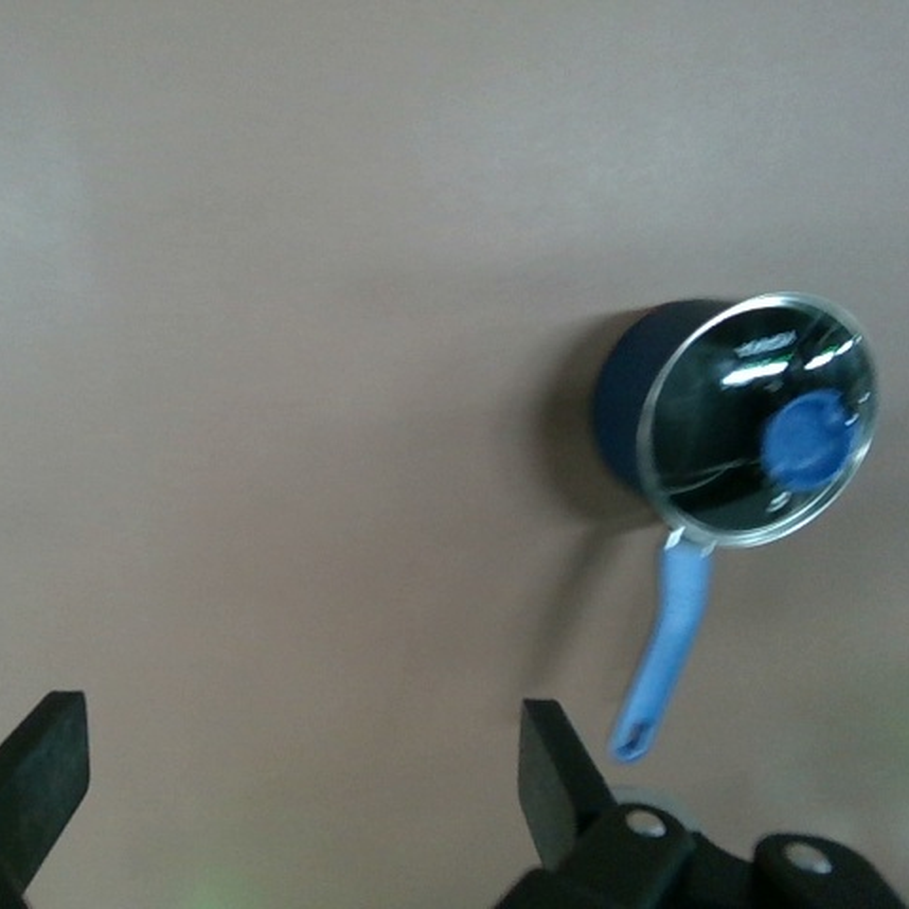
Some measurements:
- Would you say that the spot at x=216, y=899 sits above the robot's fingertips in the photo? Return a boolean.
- false
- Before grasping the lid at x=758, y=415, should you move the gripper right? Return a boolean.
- true
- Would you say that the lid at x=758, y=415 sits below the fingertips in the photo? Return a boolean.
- false
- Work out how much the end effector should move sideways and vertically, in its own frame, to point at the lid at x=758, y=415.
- right 0.283 m, up 0.065 m
